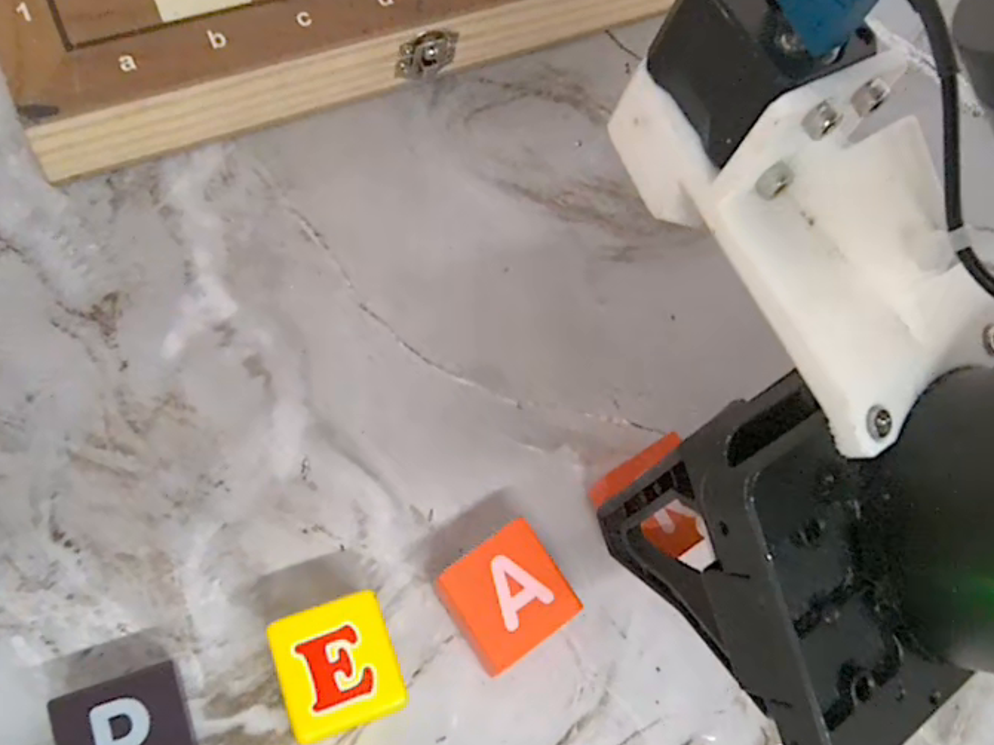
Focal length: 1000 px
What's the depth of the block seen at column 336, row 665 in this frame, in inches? Around 9.9 inches.
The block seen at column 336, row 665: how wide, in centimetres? Close to 2.8 centimetres.
